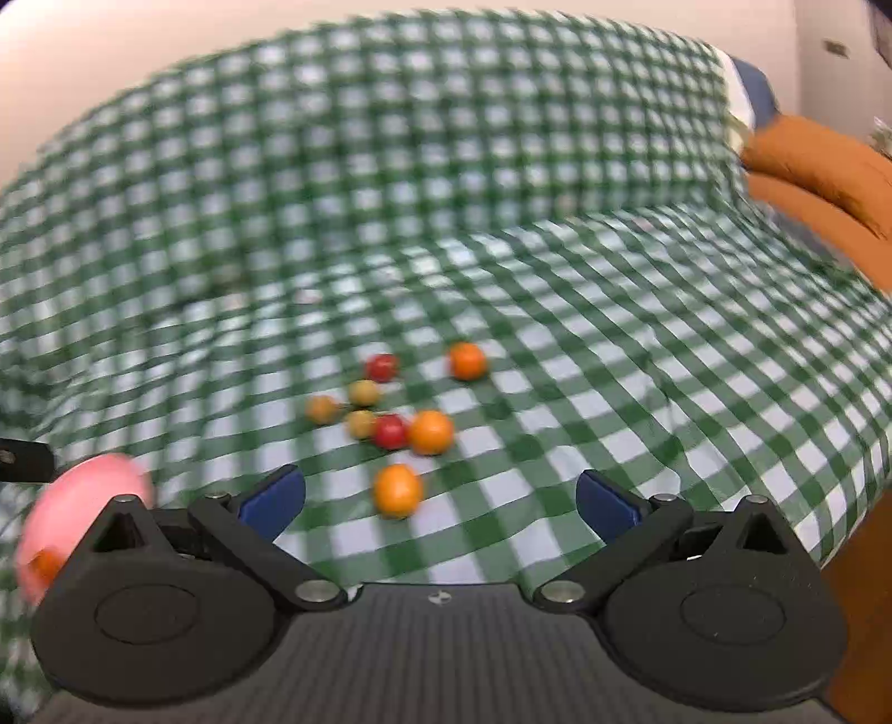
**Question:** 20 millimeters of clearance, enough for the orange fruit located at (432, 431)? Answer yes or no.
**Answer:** no

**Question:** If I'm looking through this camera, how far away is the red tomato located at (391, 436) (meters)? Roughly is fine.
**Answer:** 0.36 meters

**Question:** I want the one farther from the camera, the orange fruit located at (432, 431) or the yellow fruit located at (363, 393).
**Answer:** the yellow fruit

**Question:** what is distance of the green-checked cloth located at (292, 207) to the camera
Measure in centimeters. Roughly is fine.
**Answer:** 59 centimeters

